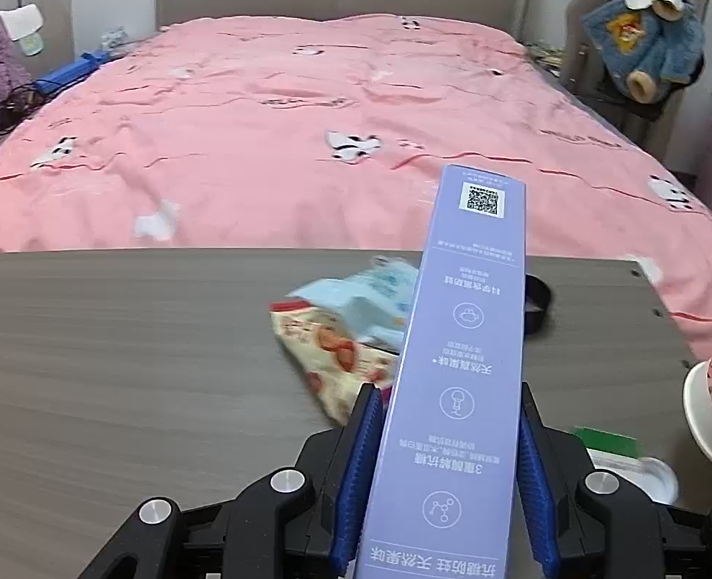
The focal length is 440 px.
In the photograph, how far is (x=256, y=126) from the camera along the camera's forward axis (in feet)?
2.16

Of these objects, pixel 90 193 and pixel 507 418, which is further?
pixel 90 193

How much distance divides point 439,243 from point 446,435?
0.06 meters

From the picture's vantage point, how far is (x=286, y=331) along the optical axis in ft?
0.79

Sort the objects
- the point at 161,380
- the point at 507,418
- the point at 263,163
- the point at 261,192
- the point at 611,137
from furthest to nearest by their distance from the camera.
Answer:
the point at 611,137
the point at 263,163
the point at 261,192
the point at 161,380
the point at 507,418

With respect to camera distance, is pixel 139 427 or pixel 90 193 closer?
pixel 139 427

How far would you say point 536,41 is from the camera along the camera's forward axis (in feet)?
6.60

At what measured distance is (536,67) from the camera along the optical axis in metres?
1.53

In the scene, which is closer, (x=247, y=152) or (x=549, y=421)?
(x=549, y=421)

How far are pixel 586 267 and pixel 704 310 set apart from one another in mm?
255

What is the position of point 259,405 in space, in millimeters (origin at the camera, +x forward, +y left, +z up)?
(224, 52, -59)

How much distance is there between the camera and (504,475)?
84mm

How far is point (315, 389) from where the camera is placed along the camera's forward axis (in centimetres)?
21.3

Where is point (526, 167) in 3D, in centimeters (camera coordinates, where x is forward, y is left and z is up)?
(53.2, -21.7, 16.2)

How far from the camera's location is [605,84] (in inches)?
50.96

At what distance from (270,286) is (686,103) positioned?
231.6cm

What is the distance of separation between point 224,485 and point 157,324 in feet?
0.39

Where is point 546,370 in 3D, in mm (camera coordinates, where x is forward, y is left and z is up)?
(239, -111, -48)

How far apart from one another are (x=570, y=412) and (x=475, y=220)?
5.73 inches

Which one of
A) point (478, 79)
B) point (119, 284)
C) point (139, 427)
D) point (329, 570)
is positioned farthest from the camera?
point (478, 79)

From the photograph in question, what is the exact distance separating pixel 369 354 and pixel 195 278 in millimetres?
163

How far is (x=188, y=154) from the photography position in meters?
0.58

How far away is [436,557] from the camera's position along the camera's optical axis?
74 millimetres
